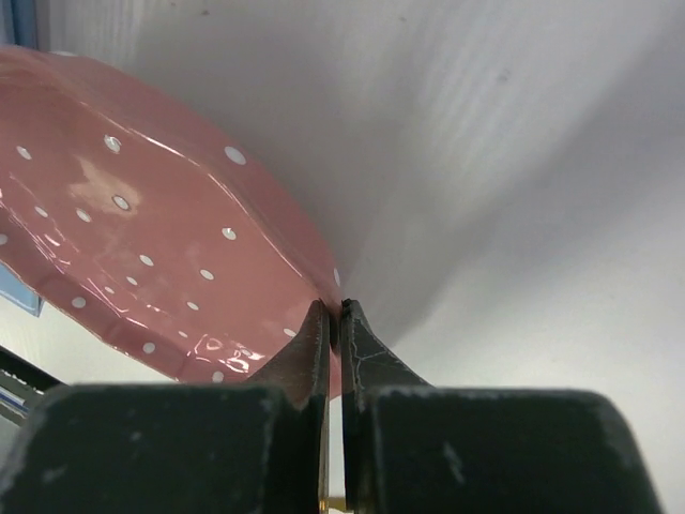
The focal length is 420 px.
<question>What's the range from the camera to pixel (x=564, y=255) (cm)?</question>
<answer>15</answer>
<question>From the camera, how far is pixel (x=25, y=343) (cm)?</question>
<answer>36</answer>
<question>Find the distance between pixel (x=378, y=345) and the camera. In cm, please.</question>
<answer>10</answer>
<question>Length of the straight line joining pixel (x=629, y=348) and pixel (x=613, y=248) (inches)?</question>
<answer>2</answer>
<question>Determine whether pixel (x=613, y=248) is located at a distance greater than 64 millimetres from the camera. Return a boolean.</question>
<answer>True</answer>
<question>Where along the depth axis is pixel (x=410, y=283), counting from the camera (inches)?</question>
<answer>7</answer>
